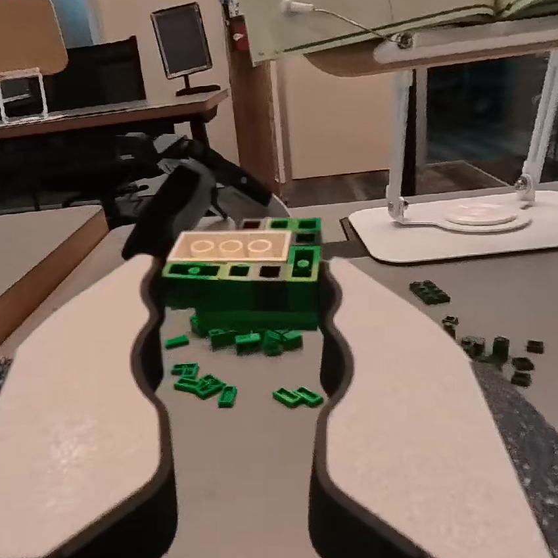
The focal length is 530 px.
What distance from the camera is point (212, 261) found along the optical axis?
13.7 cm

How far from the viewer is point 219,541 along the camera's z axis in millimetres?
198

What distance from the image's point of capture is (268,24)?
0.410 metres

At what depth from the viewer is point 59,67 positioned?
1.728 meters
